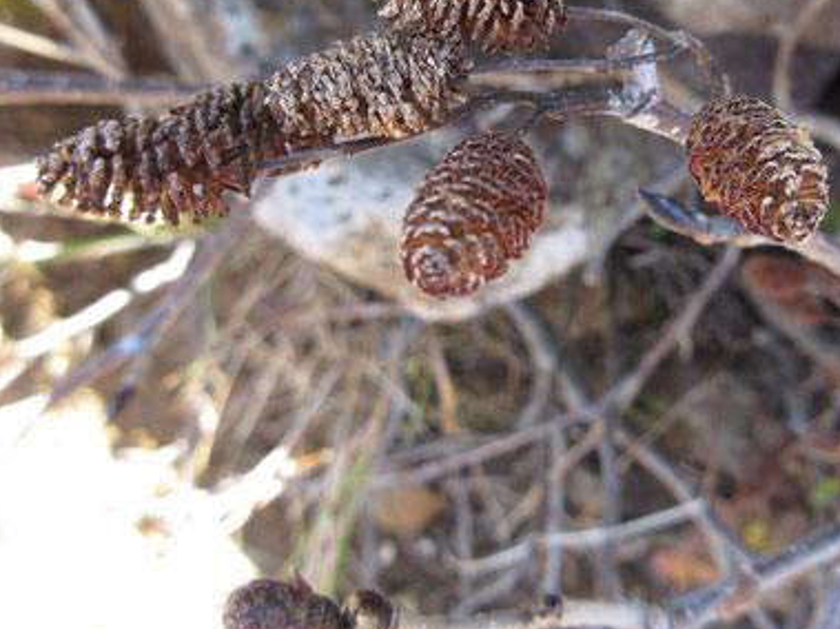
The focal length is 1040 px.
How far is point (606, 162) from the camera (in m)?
0.165
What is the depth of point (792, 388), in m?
0.195
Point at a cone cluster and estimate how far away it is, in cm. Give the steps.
Position in the image: (253, 131)
Edges: (41, 193), (462, 60)
Size in pixels = √((462 − 41)² + (193 − 60)²) = 442 px
True size ≈ 3.3 cm
Depth = focal length × true size / size in pixels = 1040 × 3.3 / 442 = 7.8 cm
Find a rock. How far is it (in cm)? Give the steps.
Position in the image: (391, 180)
Edges: (262, 224), (652, 171)
Size in pixels = √((652 − 262)² + (224 − 171)²) = 394 px
True size ≈ 5.9 cm
Depth = focal length × true size / size in pixels = 1040 × 5.9 / 394 = 15.6 cm
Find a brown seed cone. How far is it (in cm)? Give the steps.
Position in the image: (169, 158)
Edges: (41, 189), (320, 140)
Size in pixels = √((320 − 41)² + (189 − 140)²) = 283 px
True size ≈ 2.1 cm
Depth = focal length × true size / size in pixels = 1040 × 2.1 / 283 = 7.7 cm
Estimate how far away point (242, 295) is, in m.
0.212
